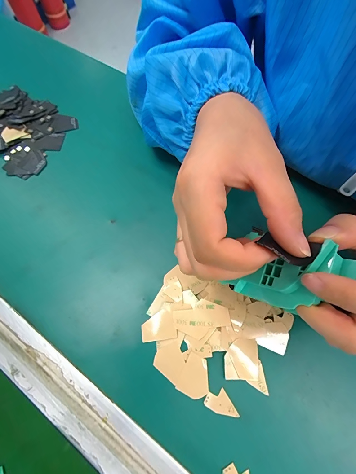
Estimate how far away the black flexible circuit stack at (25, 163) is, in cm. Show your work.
Opposite edges: (4, 161), (47, 161)
Physical span ≈ 4.9 cm
Span in the image = 47 − 4 = 43 px
Focal length ≈ 250 px
Depth = focal length × physical span / span in the image = 250 × 4.9 / 43 = 28.5 cm
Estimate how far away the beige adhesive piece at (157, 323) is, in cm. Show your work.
Opposite edges: (141, 330), (176, 330)
Physical span ≈ 3.0 cm
Span in the image = 176 − 141 = 35 px
Depth = focal length × physical span / span in the image = 250 × 3.0 / 35 = 21.4 cm
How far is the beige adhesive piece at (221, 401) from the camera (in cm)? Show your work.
Opposite edges: (221, 388), (238, 417)
Physical span ≈ 2.6 cm
Span in the image = √((238 − 221)² + (417 − 388)²) = 34 px
Depth = focal length × physical span / span in the image = 250 × 2.6 / 34 = 19.1 cm
